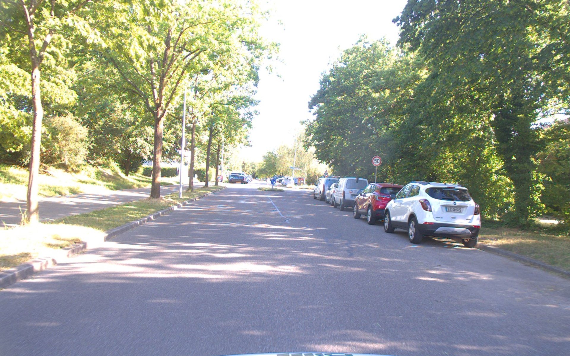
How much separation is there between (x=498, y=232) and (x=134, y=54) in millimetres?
12169

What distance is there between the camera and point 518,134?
651 inches

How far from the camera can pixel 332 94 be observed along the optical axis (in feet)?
132

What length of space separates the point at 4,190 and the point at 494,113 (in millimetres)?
19893

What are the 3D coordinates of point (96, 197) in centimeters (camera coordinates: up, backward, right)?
(-106, -2359, -951)

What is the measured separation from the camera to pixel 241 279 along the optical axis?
720 cm

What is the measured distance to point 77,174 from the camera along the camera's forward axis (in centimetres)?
3312

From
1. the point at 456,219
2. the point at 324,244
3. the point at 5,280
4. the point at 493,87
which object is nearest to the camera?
the point at 5,280

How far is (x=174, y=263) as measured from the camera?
27.7ft

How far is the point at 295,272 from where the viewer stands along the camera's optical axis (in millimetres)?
7870

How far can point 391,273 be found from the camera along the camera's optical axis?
8075 millimetres

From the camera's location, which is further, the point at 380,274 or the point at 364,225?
the point at 364,225

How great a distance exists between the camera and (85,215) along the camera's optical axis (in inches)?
576

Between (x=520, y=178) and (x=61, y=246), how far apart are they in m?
15.1

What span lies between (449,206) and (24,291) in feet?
32.6

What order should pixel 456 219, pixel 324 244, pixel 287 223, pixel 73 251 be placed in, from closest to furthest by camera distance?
pixel 73 251
pixel 324 244
pixel 456 219
pixel 287 223

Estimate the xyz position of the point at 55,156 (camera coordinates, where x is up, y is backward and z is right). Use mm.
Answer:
(1173, -31072, -15173)

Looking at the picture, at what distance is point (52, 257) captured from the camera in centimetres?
817

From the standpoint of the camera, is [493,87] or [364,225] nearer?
[493,87]

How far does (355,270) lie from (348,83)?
2710 centimetres

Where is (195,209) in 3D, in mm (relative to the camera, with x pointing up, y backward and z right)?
(-1499, -21989, -4320)

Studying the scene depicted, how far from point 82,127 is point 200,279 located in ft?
95.9

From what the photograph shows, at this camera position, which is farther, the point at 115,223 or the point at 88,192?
the point at 88,192
